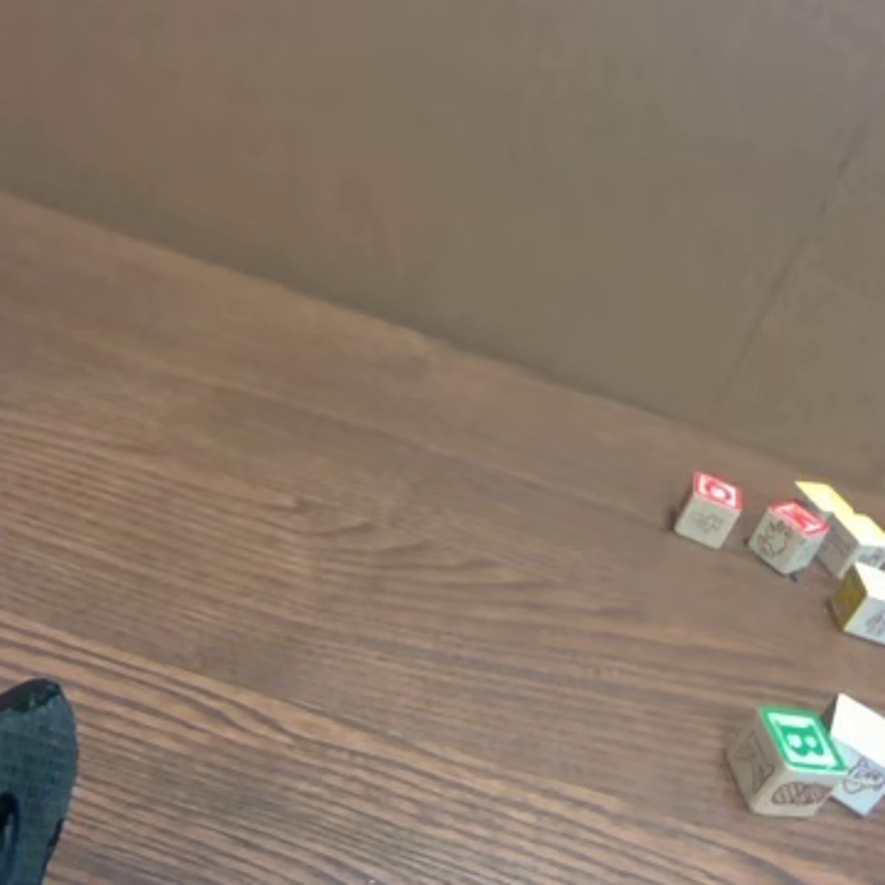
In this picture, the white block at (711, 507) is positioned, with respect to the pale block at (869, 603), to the left.
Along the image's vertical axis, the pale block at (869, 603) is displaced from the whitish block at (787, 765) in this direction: up.
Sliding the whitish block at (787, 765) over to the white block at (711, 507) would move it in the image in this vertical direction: up.
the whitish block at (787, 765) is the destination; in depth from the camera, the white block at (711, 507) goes closer
